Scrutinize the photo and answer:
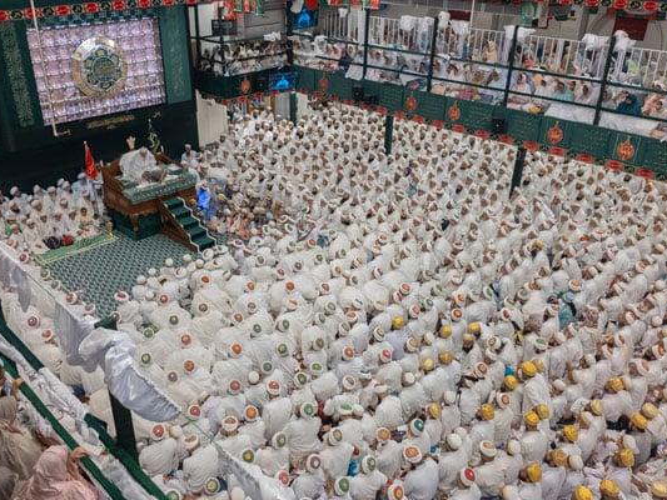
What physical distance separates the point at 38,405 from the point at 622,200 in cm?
1290

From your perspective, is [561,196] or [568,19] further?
[568,19]

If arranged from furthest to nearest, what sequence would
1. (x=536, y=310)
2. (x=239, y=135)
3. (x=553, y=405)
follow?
(x=239, y=135) → (x=536, y=310) → (x=553, y=405)

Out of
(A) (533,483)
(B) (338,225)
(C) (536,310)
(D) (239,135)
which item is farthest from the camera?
(D) (239,135)

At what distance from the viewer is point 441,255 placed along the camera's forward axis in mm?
11965

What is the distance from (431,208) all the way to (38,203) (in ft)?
29.0

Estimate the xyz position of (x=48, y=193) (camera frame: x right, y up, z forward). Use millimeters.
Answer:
(-6855, 1368, 14030)

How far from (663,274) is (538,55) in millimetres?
9062

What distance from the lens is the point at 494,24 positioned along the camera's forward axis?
20.2 m

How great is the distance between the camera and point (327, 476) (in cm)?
693

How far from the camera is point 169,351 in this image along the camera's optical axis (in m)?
8.75

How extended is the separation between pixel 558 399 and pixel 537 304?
2300 mm

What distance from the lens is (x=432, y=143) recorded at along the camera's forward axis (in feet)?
58.8

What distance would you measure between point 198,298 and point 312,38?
1025cm

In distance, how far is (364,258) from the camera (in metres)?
11.3

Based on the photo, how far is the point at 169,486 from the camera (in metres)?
6.33

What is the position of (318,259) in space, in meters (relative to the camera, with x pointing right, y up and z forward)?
(-0.28, -0.18, 11.14)

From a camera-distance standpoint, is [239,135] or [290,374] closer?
[290,374]

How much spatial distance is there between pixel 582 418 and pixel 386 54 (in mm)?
10945

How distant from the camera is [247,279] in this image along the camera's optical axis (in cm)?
1060

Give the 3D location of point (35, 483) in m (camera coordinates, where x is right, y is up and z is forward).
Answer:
(-2.05, -1.60, 4.01)

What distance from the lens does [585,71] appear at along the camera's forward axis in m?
13.6

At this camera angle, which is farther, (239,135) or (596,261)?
(239,135)
